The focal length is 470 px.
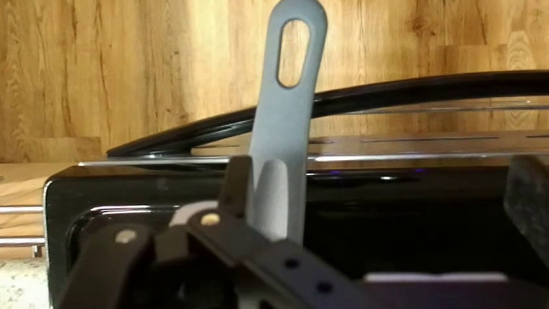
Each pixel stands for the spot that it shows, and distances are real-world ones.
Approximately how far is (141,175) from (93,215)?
0.147ft

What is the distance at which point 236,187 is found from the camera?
0.441 feet

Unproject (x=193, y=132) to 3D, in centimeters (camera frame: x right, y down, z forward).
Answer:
(-7.0, -2.0, 41.7)

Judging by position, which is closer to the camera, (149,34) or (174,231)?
(174,231)

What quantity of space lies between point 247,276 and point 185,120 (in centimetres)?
119.0

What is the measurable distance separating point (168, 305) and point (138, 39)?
3.974 ft

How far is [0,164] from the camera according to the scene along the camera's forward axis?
1312mm

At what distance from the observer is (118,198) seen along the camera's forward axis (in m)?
0.345

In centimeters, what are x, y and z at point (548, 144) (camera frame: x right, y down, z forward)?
(23.6, -0.9, 39.8)

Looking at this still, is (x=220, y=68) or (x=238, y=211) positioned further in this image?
(x=220, y=68)

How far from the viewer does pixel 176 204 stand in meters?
0.343

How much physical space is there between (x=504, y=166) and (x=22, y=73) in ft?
4.171

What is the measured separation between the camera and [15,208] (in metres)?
0.634

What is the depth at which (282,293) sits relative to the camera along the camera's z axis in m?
0.085

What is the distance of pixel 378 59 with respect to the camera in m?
1.188

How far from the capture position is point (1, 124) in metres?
1.296

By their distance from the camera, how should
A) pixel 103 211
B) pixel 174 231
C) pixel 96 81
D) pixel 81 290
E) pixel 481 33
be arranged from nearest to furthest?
pixel 81 290 < pixel 174 231 < pixel 103 211 < pixel 481 33 < pixel 96 81

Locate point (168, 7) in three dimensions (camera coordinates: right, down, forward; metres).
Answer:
(-0.273, -0.380, 1.214)

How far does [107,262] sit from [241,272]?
0.029 metres

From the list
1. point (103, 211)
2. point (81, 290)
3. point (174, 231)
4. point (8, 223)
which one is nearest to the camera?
point (81, 290)

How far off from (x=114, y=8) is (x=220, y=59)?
305mm

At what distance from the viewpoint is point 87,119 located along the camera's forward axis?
127.5 cm

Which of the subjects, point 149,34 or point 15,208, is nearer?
point 15,208
